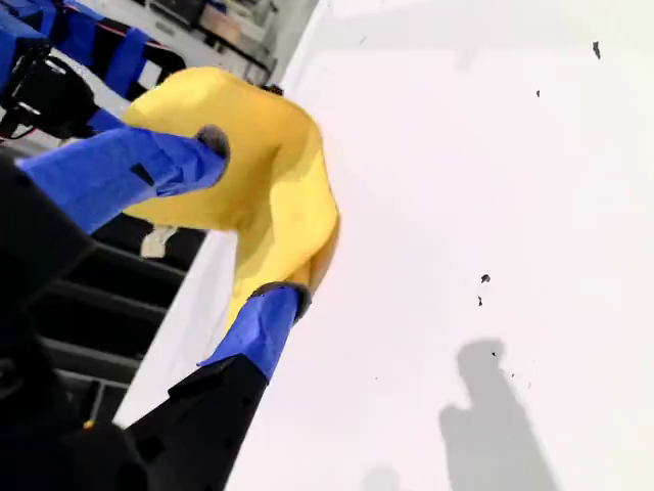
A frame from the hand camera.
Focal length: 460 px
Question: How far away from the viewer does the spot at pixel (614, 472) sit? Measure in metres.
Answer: 0.109 metres

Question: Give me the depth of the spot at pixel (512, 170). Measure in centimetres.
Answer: 17.1 centimetres

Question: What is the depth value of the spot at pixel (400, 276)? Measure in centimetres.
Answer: 20.7 centimetres

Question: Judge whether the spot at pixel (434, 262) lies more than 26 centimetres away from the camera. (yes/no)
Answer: no

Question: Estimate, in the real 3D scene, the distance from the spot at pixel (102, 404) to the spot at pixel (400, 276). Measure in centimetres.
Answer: 103.7 centimetres

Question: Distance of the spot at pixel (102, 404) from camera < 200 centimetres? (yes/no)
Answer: yes

